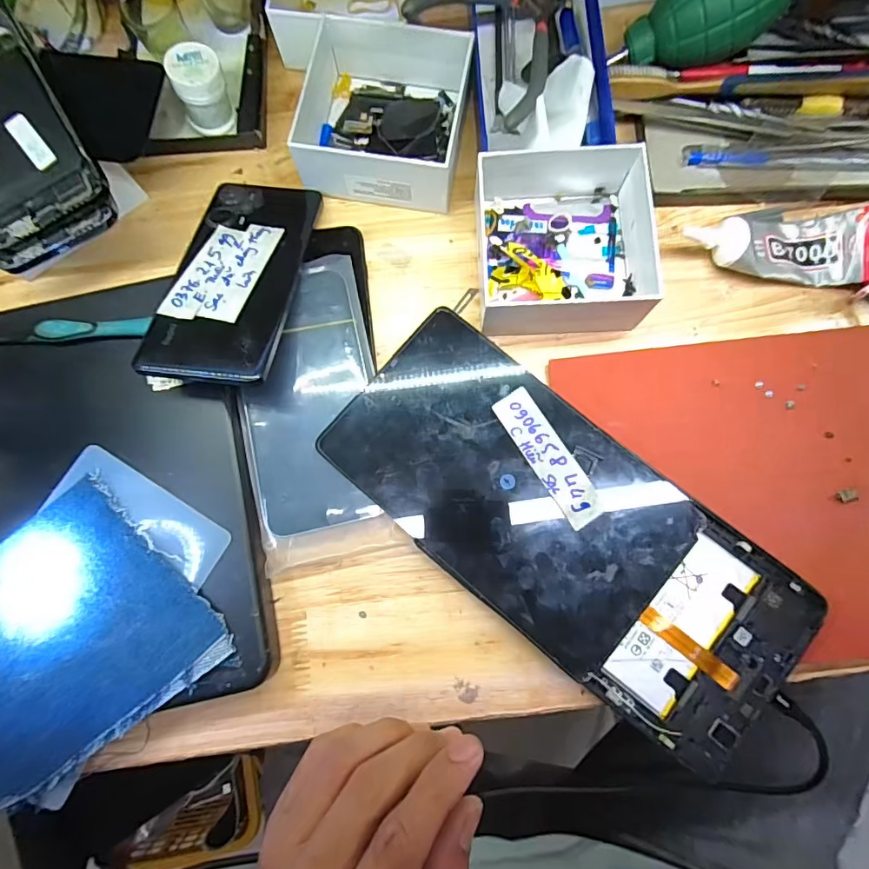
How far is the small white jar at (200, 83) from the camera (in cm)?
33.6
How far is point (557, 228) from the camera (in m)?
0.291
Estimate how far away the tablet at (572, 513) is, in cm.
28.8
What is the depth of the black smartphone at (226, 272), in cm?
30.4
